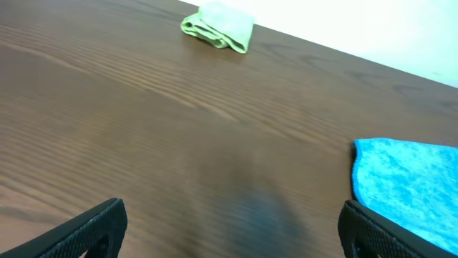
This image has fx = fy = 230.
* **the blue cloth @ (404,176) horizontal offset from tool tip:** 9 inches right
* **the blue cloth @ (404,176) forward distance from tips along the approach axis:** 7 inches
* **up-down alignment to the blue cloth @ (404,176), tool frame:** 5 inches down
